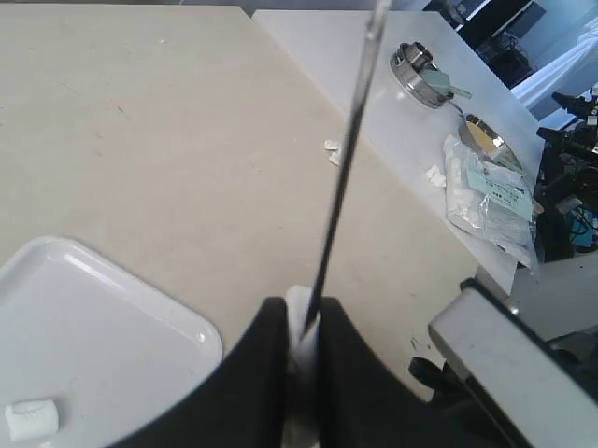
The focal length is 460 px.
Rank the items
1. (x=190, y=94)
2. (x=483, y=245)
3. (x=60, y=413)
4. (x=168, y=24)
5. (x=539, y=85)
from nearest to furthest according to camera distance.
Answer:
1. (x=60, y=413)
2. (x=190, y=94)
3. (x=168, y=24)
4. (x=483, y=245)
5. (x=539, y=85)

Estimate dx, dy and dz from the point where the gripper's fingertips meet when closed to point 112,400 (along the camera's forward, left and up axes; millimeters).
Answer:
(248, 149, -125)

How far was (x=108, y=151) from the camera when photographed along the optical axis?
1.709 feet

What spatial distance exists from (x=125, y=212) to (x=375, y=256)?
38.0cm

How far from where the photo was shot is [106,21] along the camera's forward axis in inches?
26.03

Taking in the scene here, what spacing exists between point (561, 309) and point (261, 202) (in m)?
1.356

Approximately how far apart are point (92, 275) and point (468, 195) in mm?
774

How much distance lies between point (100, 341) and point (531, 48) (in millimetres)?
5603

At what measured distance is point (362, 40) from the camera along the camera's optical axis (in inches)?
50.92

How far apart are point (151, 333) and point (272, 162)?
34.2cm

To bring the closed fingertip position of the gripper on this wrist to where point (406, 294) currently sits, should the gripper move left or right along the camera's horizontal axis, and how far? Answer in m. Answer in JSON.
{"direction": "right", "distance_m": 0.162}

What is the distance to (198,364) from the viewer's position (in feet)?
1.400

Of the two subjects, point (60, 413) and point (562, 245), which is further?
point (562, 245)

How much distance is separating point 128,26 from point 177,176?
282mm

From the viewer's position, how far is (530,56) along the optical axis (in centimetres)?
501.6

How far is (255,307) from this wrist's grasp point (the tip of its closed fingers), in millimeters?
403

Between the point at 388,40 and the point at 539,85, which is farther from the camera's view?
the point at 539,85

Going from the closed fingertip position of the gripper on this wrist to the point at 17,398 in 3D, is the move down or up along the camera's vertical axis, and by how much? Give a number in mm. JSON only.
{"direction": "down", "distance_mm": 108}

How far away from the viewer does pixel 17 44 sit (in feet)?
1.757

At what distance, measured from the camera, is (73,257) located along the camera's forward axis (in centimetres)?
41.7

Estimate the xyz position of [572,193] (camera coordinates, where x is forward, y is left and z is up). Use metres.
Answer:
(1.341, -0.790, 0.026)

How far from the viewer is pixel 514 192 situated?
3.397ft

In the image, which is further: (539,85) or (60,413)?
(539,85)

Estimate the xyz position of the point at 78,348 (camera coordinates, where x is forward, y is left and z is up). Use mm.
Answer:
(377, 178, -119)

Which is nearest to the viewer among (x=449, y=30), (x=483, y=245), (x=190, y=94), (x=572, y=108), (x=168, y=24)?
(x=190, y=94)

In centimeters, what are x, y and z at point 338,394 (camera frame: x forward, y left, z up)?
(7.3, -0.6, -3.0)

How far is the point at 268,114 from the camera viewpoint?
0.773 m
